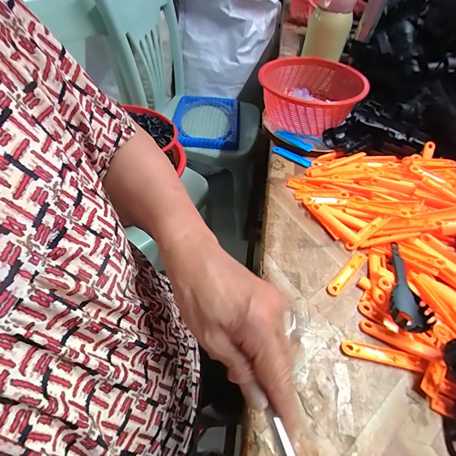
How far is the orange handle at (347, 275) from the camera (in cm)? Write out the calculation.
Edge pixels: (364, 253), (329, 294)
Actual size ≈ 6.5 cm
Apparent size = √((364 - 329)² + (294 - 253)²) = 54 px
Focal length ≈ 280 px
Depth = focal length × actual size / apparent size = 280 × 6.5 / 54 = 33.7 cm
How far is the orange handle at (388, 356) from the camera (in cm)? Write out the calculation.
Edge pixels: (340, 345), (426, 365)
Actual size ≈ 8.8 cm
Apparent size = √((426 - 340)² + (365 - 345)²) = 88 px
Depth = focal length × actual size / apparent size = 280 × 8.8 / 88 = 28.0 cm
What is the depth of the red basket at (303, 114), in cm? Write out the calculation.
Edge pixels: (260, 83), (369, 83)
Actual size ≈ 20.3 cm
Apparent size = 369 - 260 = 109 px
Depth = focal length × actual size / apparent size = 280 × 20.3 / 109 = 52.1 cm
